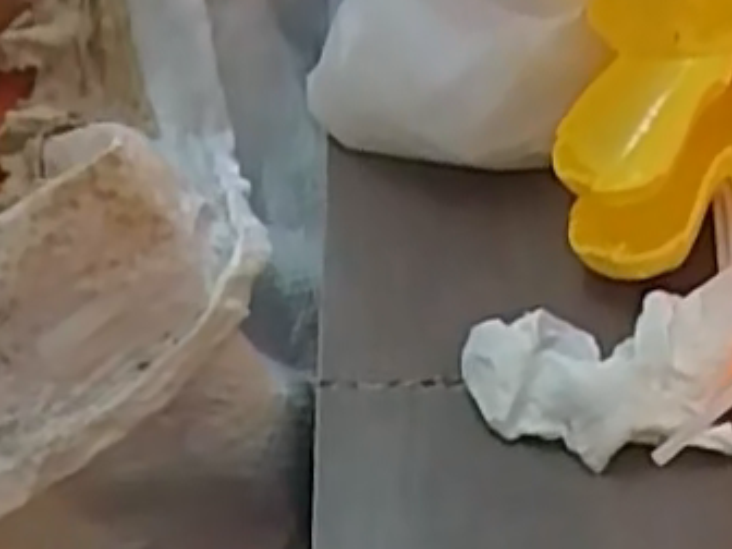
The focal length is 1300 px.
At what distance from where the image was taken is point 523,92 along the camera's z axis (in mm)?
442

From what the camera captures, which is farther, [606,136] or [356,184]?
[356,184]

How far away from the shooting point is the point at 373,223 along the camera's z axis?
1.534 ft

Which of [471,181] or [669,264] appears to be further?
[471,181]

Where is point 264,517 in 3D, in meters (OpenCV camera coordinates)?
(-0.031, 0.074, 0.405)

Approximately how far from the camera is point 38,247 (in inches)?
13.58

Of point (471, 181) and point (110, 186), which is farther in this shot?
point (471, 181)

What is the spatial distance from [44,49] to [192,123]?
2.57 inches

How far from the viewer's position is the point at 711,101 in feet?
1.35

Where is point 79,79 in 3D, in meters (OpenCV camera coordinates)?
(-0.117, -0.080, 0.536)

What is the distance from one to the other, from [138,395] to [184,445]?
0.121ft

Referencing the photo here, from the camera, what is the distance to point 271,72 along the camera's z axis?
616 millimetres

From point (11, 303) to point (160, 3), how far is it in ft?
0.84

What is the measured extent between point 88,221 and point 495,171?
0.17 meters

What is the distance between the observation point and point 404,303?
43.2 cm

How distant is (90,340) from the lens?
354 mm

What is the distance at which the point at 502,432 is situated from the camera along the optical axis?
0.37 metres

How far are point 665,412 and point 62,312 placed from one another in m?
0.17

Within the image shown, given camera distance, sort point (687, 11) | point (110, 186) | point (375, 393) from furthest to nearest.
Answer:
point (687, 11)
point (375, 393)
point (110, 186)

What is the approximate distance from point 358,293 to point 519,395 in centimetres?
9.4

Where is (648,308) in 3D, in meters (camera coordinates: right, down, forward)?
(0.083, 0.010, 0.378)

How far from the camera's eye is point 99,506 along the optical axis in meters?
0.40

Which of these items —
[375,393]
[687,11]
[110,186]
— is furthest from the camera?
[687,11]
